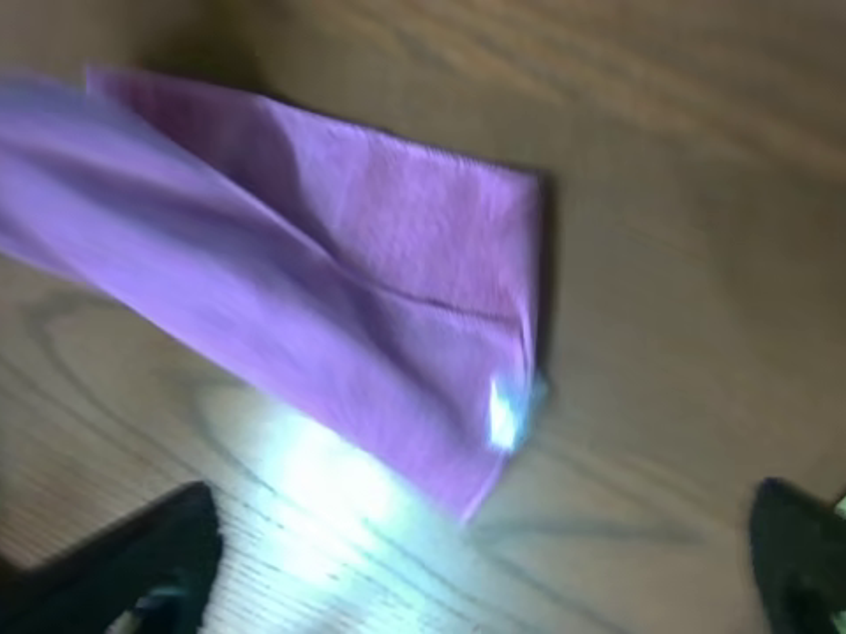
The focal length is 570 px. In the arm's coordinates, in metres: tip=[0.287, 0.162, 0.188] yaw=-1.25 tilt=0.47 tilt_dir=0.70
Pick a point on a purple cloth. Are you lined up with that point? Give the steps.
Purple cloth: at (318, 245)
Spot straight below the gripper: (549, 384)
Error right in the picture ≈ -0.126 m
Error up in the picture ≈ 0.072 m
Picture right, in the arm's axes = (cos(yaw), sin(yaw)) = (cos(-1.25), sin(-1.25)) = (0.315, -0.949)
Picture up, in the arm's axes = (-sin(yaw), cos(yaw)) = (0.949, 0.315)
Move = error right × picture right + error up × picture up = -0.126 × (0.315, -0.949) + 0.072 × (0.949, 0.315) = (0.029, 0.142) m
Target = tip + move = (0.287, 0.162) + (0.029, 0.142) = (0.316, 0.304) m
Distance to move = √(0.029² + 0.142²) = 0.145 m
Lined up (within 0.02 m)? 0.145 ≥ 0.02, so no
